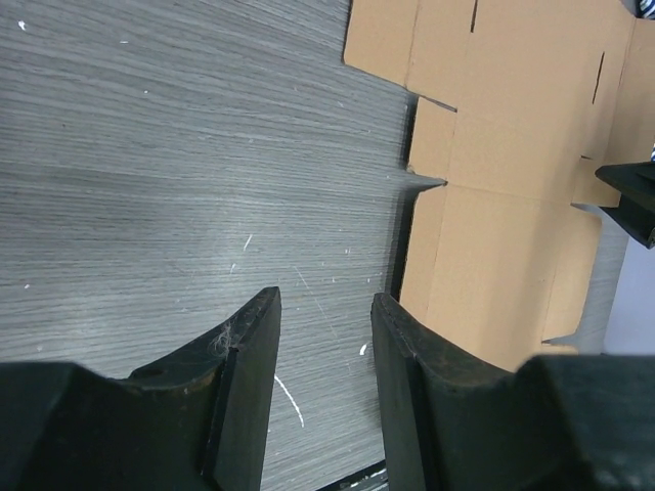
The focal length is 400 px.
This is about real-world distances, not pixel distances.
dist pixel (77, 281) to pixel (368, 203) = 0.185m.
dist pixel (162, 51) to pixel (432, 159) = 0.208m.
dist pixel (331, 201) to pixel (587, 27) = 0.387m.
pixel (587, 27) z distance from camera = 0.431m.
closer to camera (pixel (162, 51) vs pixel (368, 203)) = Pixel (162, 51).
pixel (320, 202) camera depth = 0.263m.
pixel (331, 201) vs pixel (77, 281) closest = Pixel (77, 281).
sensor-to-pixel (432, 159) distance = 0.318m.
